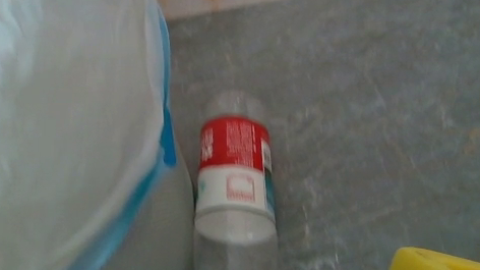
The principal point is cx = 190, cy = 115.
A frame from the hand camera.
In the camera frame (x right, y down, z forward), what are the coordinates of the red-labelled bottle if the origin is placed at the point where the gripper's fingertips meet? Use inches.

(1.3, 2.4, 7.7)

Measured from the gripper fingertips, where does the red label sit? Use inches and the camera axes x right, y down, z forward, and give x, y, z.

(1.4, -0.6, 9.4)

